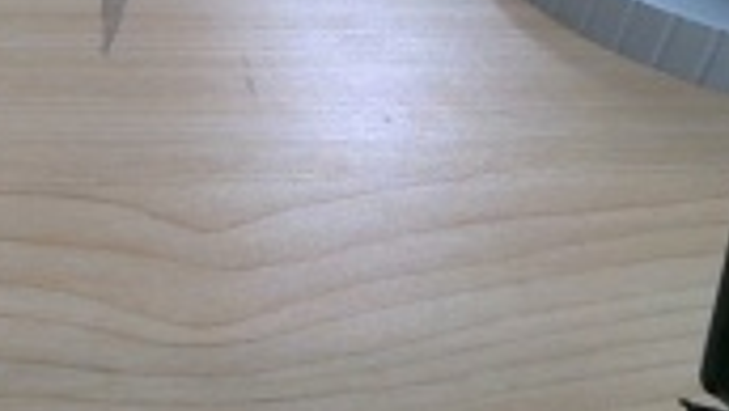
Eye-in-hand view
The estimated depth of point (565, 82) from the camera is 0.24 metres.
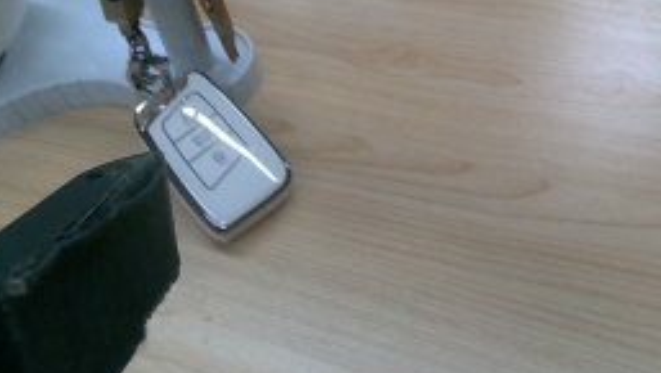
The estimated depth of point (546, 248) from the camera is 0.20 metres.
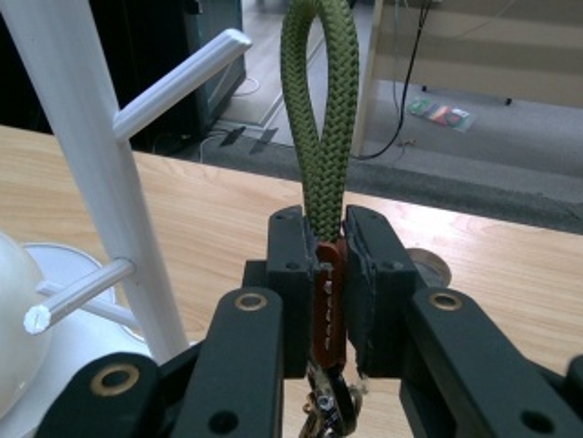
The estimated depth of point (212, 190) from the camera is 0.40 metres.
